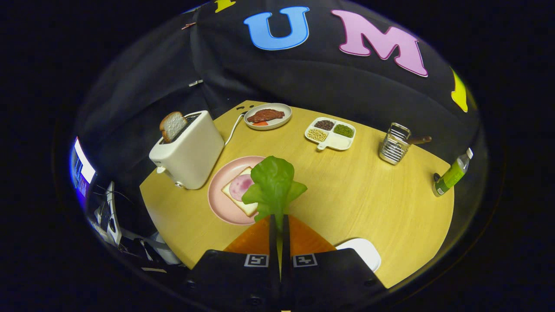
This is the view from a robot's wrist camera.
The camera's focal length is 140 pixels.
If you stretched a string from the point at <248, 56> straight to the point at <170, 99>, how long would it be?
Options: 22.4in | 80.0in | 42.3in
22.4in
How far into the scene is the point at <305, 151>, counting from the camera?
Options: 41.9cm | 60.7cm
41.9cm
